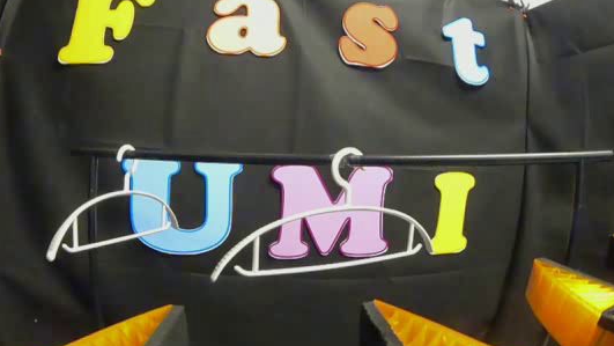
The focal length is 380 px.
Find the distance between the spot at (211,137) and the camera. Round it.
The camera is 100 cm from the spot at (211,137).
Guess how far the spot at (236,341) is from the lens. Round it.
Its depth is about 98 cm.
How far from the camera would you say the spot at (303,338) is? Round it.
Depth: 101 cm.
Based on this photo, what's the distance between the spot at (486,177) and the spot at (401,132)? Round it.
roughly 35 cm
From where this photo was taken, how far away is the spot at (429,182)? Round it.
Close to 109 cm.
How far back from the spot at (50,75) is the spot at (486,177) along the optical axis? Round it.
Approximately 25 cm.
